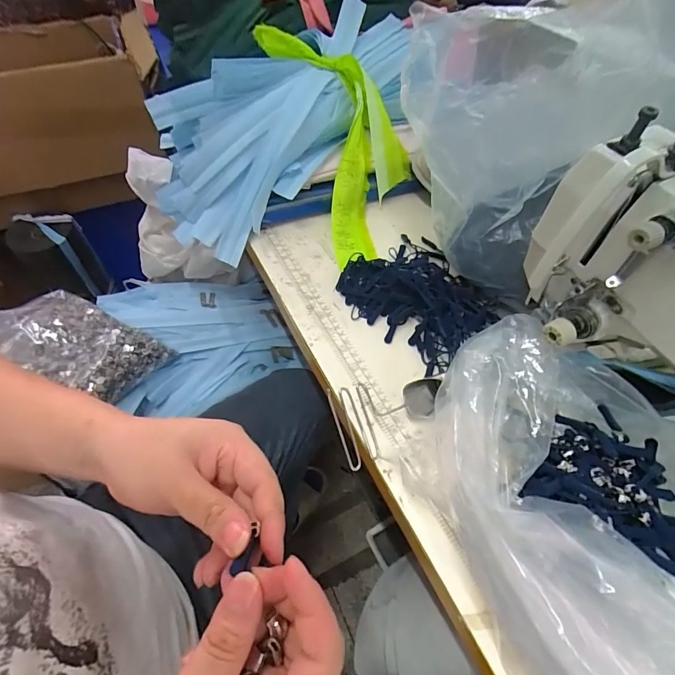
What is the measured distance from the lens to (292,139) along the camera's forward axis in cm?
50.6

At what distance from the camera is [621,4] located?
24.8 centimetres

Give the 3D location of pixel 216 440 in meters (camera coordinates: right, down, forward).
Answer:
(-0.079, 0.067, 0.249)

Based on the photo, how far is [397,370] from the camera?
15.99 inches

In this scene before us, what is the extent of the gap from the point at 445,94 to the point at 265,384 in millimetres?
468

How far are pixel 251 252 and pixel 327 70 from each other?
0.257m

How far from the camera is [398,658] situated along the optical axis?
42.9 cm

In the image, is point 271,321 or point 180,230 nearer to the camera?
point 180,230

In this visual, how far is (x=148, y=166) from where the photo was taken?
58.7 cm

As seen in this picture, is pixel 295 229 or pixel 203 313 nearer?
pixel 295 229

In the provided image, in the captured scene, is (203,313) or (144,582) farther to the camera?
(203,313)

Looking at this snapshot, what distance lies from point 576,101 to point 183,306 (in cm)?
61.9

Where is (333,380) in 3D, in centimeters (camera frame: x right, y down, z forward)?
(-0.4, 4.5, 40.3)

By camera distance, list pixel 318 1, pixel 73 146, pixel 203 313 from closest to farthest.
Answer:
pixel 318 1 < pixel 203 313 < pixel 73 146

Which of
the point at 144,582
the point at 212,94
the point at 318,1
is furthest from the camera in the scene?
the point at 318,1

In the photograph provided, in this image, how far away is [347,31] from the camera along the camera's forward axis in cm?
56.7

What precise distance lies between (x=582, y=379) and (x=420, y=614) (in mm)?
315

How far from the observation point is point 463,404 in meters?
0.323

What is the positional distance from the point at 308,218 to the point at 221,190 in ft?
0.388

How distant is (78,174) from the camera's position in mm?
807

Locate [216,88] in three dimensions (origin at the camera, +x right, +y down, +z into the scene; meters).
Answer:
(-0.141, -0.291, 0.449)

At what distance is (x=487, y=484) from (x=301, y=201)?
408 millimetres

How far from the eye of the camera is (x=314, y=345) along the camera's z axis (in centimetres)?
42.7
